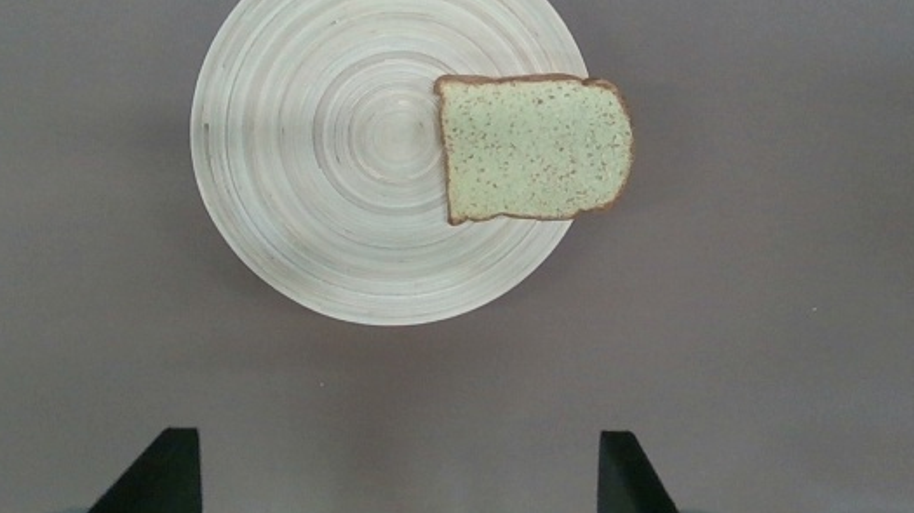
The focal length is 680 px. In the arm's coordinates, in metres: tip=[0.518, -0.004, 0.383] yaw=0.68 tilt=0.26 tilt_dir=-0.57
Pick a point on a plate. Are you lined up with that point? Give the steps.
Plate: at (314, 133)
Where the gripper would land: (389, 108)
Gap right in the image ~ -0.059 m
Gap up in the image ~ -0.016 m
Image right, in the arm's axes = (cos(yaw), sin(yaw)) = (cos(0.68), sin(0.68)) = (0.778, 0.629)
Image up, in the arm's axes = (-sin(yaw), cos(yaw)) = (-0.629, 0.778)
Move = gap right * image right + gap up * image up = -0.059 * (0.778, 0.629) + (-0.016) * (-0.629, 0.778) = (-0.036, -0.050) m
New position = tip + move = (0.518, -0.004) + (-0.036, -0.050) = (0.482, -0.054) m
Length of the move = sqrt((-0.036)**2 + (-0.050)**2) = 0.062 m
Lined up (within 0.02 m)? 0.062 >= 0.02, so no
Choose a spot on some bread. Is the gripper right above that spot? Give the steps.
Bread: at (538, 146)
Where the gripper would land: (389, 108)
Gap right in the image ~ 0.109 m
Gap up in the image ~ -0.025 m
Image right, in the arm's axes = (cos(yaw), sin(yaw)) = (cos(0.68), sin(0.68)) = (0.778, 0.629)
Image up, in the arm's axes = (-sin(yaw), cos(yaw)) = (-0.629, 0.778)
Move = gap right * image right + gap up * image up = 0.109 * (0.778, 0.629) + (-0.025) * (-0.629, 0.778) = (0.101, 0.049) m
New position = tip + move = (0.518, -0.004) + (0.101, 0.049) = (0.619, 0.045) m
Length of the move = sqrt(0.101**2 + 0.049**2) = 0.112 m
Lined up (within 0.02 m)? 0.112 >= 0.02, so no
